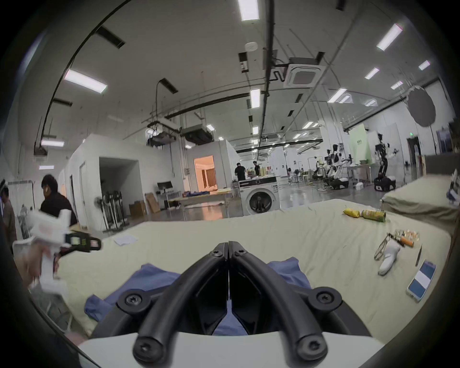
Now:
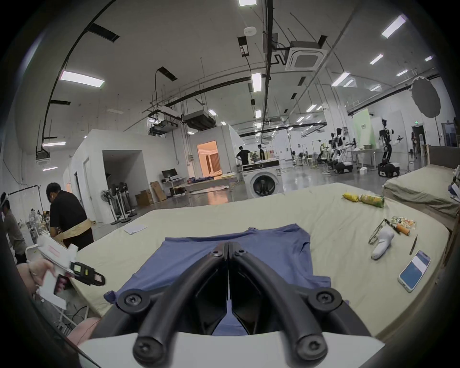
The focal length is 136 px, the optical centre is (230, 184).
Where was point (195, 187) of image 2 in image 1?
[190, 201]
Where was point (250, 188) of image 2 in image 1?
[246, 205]
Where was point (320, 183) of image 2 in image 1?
[316, 199]
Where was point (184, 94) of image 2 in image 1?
[183, 107]
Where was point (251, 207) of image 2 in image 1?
[248, 223]
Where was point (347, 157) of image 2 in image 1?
[343, 173]
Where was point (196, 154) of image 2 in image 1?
[192, 168]
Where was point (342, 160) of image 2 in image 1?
[338, 176]
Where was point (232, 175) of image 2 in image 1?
[228, 191]
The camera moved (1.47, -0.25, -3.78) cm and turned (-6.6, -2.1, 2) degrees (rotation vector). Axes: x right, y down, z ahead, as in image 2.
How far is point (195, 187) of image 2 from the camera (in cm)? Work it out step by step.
Same point in image 1: (190, 201)
Lens distortion: small
With the camera's turn undone = (190, 201) rotated by (6.6, 2.1, -2) degrees = (196, 186)
Parallax in x = 196 - 195 = 1 px, too small to triangulate
Depth by eye ~ 213.3 cm
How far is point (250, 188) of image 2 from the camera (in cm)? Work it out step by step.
Same point in image 1: (246, 205)
Lens distortion: small
With the camera's turn undone = (246, 205) rotated by (6.6, 2.1, -2) degrees = (251, 189)
Parallax in x = 251 - 250 = 1 px, too small to triangulate
Depth by eye ~ 214.5 cm
